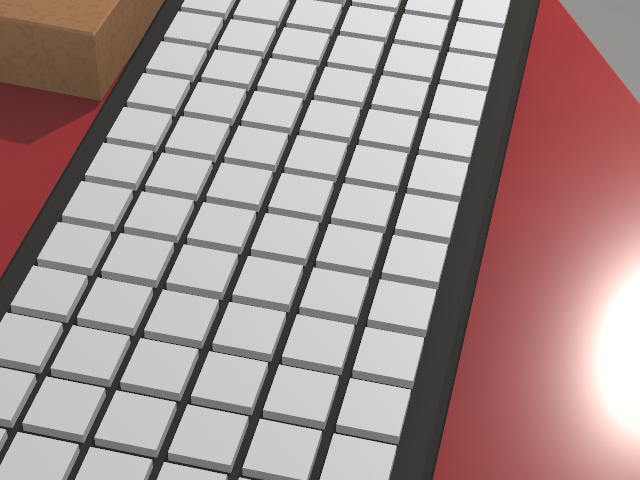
Query: Checking: how far is the surface at x=7, y=384 from my camera right now?
(A) 0.250 meters
(B) 0.358 meters
(C) 0.513 meters
Result: B
Query: Quick one: depth of the surface at x=324, y=163?
(A) 0.676 meters
(B) 0.269 meters
(C) 1.072 meters
(D) 0.427 meters
Result: D
Query: depth of the surface at x=87, y=324
(A) 1.297 meters
(B) 0.700 meters
(C) 0.203 meters
(D) 0.377 meters
Result: D
Query: Please tell me the depth of the surface at x=274, y=342 as seen from the camera.
(A) 0.685 meters
(B) 0.371 meters
(C) 1.267 meters
(D) 0.201 meters
Result: B
Query: Ranking the surface at x=531, y=379 and the surface at x=409, y=92 by distance from the camera, which comes out farther?
(A) the surface at x=409, y=92
(B) the surface at x=531, y=379
Result: A
Query: How much distance lies between the surface at x=7, y=384 and the keyboard at x=264, y=246, point to point?
(A) 0.056 meters
(B) 0.125 meters
(C) 0.037 meters
(D) 0.084 meters
Result: D
